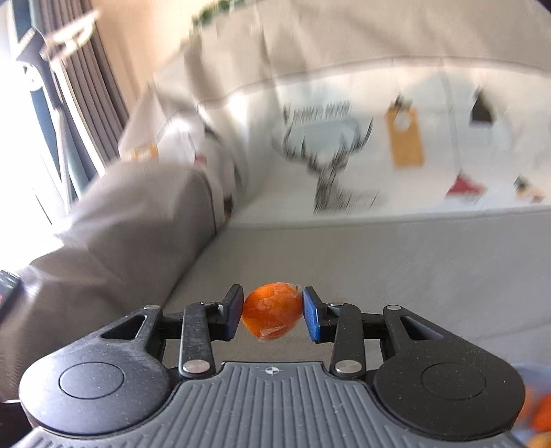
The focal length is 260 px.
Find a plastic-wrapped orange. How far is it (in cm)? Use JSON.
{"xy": [272, 308], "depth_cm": 12.2}
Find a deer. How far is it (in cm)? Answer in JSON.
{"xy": [331, 196], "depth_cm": 43.6}
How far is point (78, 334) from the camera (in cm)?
19.6
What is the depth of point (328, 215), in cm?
41.1
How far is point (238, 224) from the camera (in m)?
0.457
